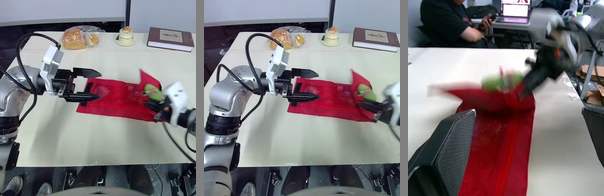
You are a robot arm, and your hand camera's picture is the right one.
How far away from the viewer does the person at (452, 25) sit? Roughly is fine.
0.94 m
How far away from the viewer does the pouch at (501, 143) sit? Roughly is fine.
0.29 m
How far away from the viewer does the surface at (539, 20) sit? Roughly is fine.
0.25 m
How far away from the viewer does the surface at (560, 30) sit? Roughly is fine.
0.25 m
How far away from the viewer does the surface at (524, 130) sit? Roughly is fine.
0.31 m
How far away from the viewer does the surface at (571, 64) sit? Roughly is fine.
0.26 m
